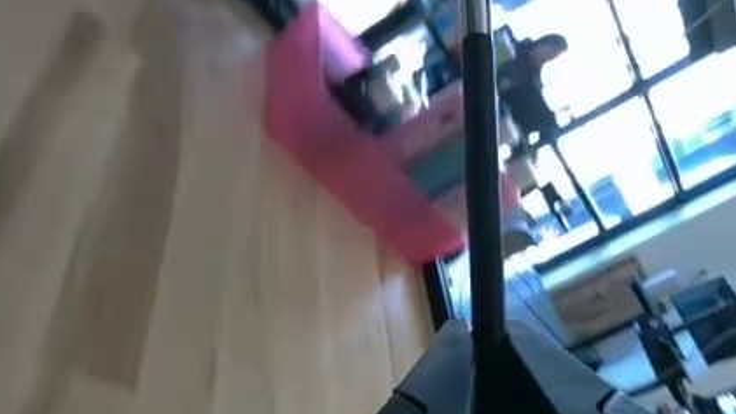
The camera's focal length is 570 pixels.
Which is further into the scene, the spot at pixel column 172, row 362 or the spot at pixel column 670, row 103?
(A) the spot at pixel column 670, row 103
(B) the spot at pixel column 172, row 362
(A) the spot at pixel column 670, row 103
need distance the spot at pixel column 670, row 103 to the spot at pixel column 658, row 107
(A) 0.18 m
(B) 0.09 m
(B) 0.09 m
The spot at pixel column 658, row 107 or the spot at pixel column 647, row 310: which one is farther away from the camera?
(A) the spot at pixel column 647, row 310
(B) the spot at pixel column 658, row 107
(B) the spot at pixel column 658, row 107
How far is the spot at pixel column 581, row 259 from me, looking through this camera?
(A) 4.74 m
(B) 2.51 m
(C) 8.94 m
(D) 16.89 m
(A) 4.74 m
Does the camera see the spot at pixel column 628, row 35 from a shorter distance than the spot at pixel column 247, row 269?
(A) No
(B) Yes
(A) No
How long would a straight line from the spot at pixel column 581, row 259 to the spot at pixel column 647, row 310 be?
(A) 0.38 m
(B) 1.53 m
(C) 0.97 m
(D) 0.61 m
(B) 1.53 m
